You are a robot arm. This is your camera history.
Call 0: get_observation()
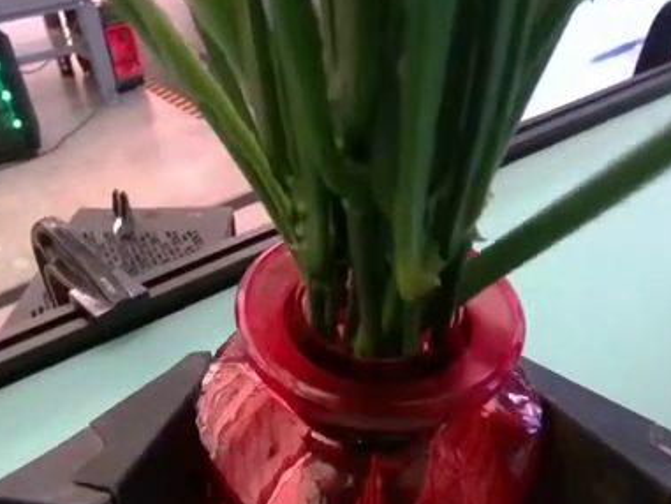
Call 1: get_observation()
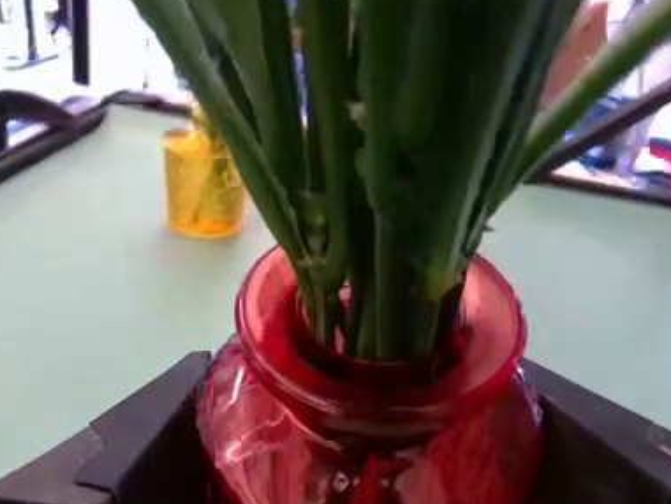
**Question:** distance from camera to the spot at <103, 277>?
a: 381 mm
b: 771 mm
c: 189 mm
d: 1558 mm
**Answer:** a

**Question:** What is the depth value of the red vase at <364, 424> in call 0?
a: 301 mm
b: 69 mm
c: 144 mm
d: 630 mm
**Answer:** b

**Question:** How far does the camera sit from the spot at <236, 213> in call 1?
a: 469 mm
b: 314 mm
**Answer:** a

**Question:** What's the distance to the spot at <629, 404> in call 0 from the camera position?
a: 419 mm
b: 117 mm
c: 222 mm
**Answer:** c

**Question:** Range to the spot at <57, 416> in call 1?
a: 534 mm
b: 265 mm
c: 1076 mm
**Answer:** b

